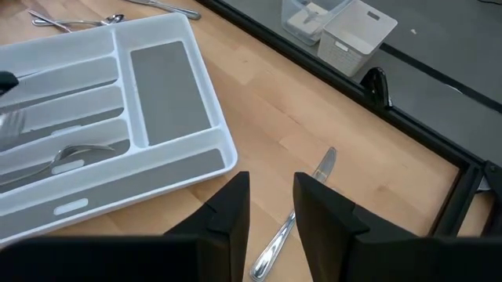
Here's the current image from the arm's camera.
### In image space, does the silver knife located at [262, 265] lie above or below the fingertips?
In the camera image, the silver knife located at [262, 265] is below the fingertips.

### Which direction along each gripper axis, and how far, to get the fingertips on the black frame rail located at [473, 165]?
Go 12.4 inches right, 4.2 inches down and 9.4 inches forward.

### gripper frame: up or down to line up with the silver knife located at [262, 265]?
In the tool frame, the vertical direction toward the silver knife located at [262, 265] is down.

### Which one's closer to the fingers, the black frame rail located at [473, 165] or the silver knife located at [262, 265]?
The silver knife is nearest.

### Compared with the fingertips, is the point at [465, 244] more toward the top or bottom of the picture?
The point at [465, 244] is nearer the bottom of the picture than the fingertips.

